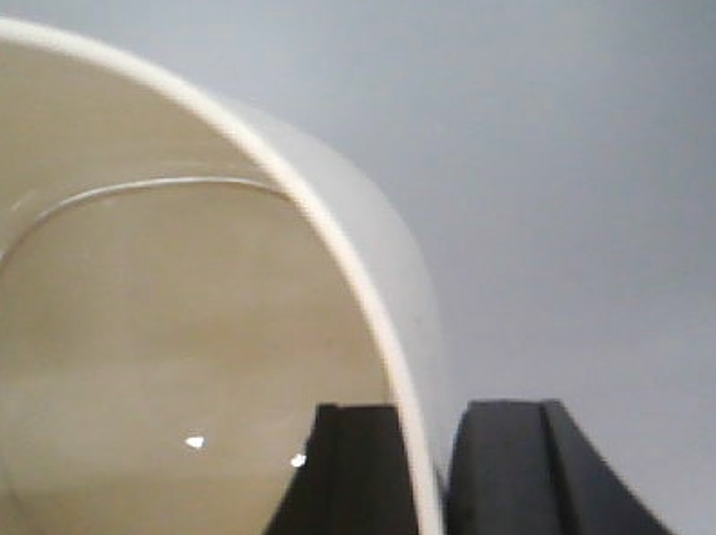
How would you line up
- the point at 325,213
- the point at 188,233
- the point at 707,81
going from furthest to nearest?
the point at 707,81, the point at 188,233, the point at 325,213

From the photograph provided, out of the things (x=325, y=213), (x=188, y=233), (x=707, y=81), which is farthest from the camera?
(x=707, y=81)

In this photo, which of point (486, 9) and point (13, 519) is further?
point (486, 9)

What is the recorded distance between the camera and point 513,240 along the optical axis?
3.893 ft

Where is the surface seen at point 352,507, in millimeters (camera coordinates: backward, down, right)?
(-92, 24, 0)

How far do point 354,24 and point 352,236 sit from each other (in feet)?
4.233

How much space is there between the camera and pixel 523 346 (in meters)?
1.044

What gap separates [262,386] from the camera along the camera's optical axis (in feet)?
0.608

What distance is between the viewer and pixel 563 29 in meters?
1.318

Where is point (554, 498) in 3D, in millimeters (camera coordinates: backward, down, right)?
(-92, 24, 20)

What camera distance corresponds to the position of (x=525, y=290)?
114.8cm

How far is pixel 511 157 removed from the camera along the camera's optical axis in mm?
1252

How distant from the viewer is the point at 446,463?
10.0 centimetres

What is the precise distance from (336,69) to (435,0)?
20.1 centimetres

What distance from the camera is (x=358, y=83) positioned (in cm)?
131.7

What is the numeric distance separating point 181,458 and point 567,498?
0.371 feet

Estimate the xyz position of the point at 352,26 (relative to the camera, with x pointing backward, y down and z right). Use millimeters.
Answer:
(-1338, -365, -8)

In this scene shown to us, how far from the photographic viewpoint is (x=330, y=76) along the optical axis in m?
1.313

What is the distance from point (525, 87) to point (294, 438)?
3.860 ft

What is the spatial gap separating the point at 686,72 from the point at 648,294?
1.177ft

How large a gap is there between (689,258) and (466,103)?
0.389 m

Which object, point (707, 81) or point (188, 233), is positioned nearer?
point (188, 233)
